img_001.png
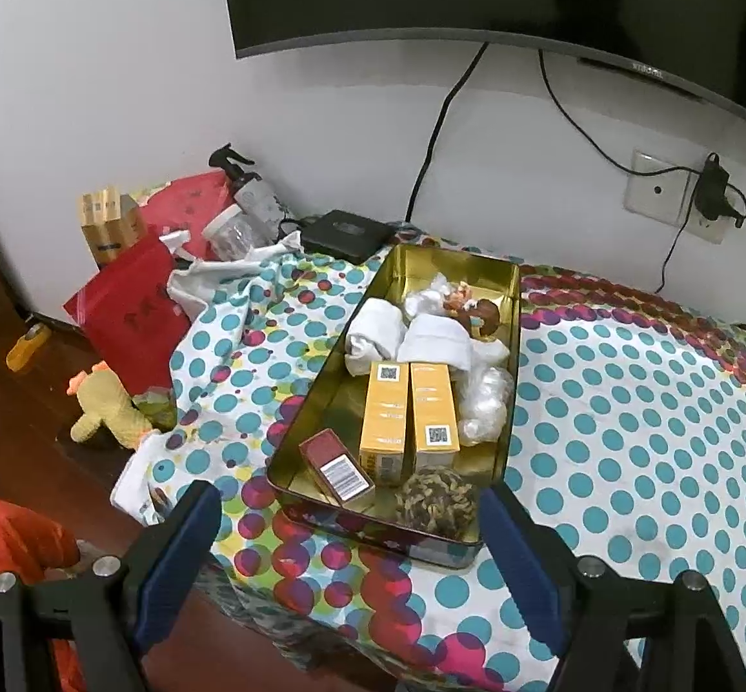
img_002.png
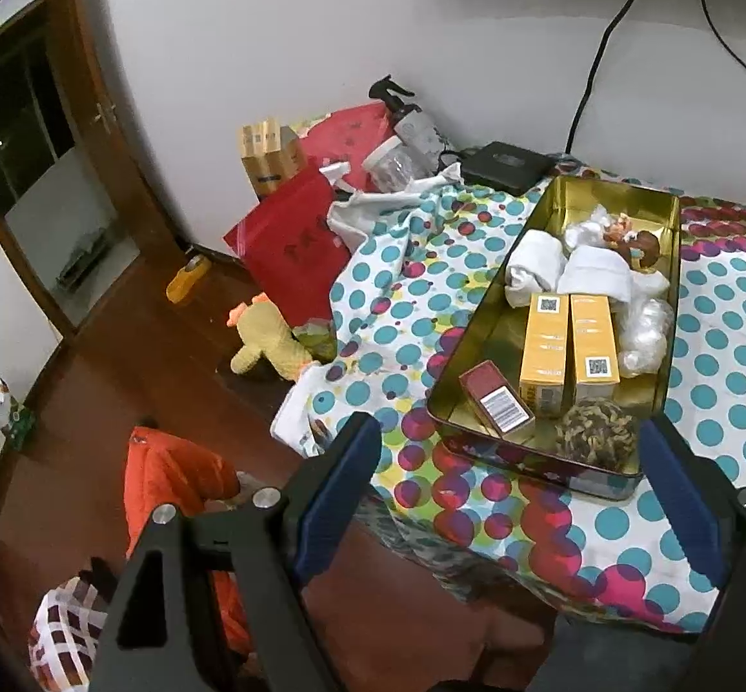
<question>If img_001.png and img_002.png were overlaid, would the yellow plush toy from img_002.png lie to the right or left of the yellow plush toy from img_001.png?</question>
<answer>right</answer>
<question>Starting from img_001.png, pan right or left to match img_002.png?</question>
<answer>left</answer>
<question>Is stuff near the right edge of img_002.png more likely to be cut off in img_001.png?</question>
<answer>no</answer>
